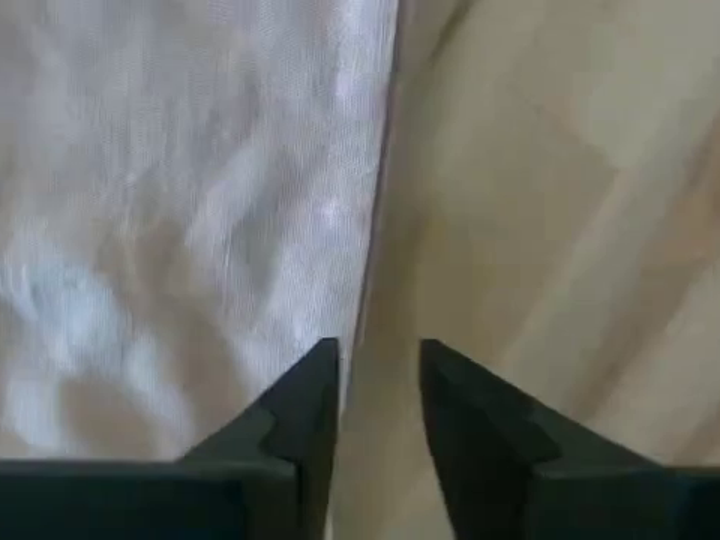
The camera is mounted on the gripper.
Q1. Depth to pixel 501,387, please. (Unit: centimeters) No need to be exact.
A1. 8 cm.

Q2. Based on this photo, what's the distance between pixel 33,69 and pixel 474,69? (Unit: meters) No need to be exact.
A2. 0.11 m.

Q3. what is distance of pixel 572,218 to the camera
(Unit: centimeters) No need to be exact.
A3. 14 cm.

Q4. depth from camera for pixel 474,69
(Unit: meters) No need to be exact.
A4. 0.13 m.

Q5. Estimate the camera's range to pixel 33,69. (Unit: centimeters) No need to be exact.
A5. 11 cm.

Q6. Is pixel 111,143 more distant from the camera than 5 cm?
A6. Yes.

